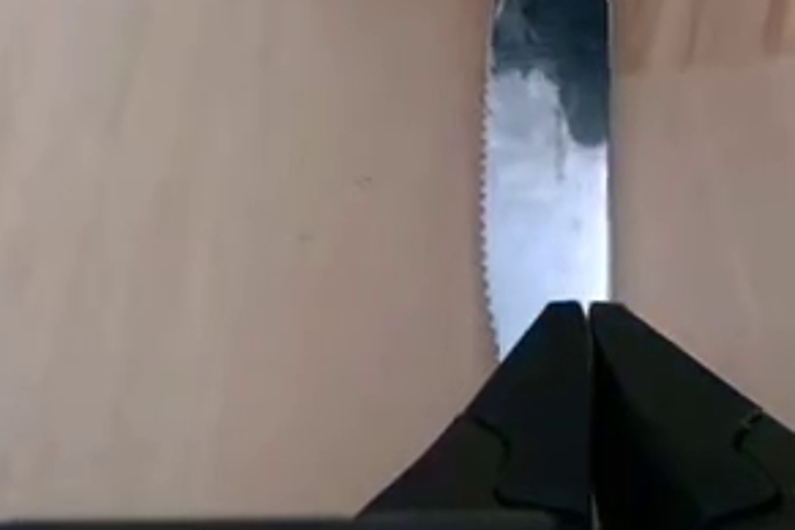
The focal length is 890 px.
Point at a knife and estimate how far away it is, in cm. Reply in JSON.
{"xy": [545, 132], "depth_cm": 13.4}
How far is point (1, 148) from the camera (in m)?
0.151
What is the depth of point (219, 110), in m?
0.148
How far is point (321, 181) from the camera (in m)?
0.138
